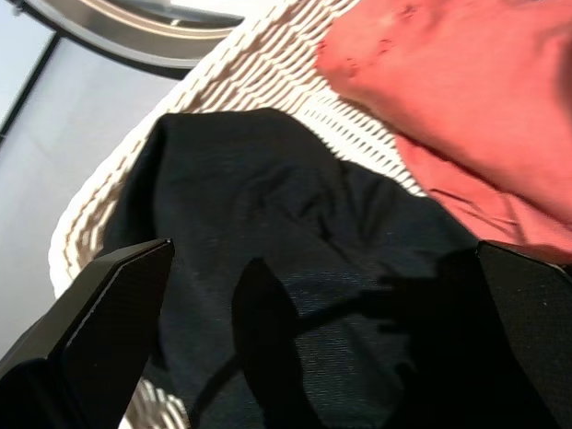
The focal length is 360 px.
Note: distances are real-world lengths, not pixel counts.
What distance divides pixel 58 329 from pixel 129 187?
122mm

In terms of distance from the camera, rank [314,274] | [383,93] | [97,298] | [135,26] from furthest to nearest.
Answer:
1. [135,26]
2. [383,93]
3. [314,274]
4. [97,298]

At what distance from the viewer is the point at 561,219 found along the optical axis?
136 millimetres

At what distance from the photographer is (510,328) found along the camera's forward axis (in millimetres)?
93

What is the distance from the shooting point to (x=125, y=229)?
17.4 cm

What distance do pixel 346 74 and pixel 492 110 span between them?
0.084m

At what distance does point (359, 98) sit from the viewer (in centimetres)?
20.4

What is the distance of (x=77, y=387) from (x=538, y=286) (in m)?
0.099

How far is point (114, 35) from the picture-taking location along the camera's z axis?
0.917 ft

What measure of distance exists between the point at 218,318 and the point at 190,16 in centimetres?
22.8

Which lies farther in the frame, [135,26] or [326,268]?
[135,26]

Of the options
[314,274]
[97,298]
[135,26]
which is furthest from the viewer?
[135,26]

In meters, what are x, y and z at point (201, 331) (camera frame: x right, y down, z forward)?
(-0.033, 0.045, 0.139)

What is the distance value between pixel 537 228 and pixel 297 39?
0.548ft

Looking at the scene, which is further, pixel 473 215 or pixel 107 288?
pixel 473 215

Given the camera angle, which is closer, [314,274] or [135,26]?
[314,274]

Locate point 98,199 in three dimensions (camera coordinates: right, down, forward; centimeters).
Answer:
(-11.7, -1.0, 22.5)

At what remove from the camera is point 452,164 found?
17.0 centimetres

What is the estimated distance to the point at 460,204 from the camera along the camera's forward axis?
6.60 inches

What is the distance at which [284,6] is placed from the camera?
209 millimetres

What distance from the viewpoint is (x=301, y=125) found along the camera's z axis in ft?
0.644

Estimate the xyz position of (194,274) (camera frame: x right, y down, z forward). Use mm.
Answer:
(-37, 24, 146)

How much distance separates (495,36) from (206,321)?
0.165 metres
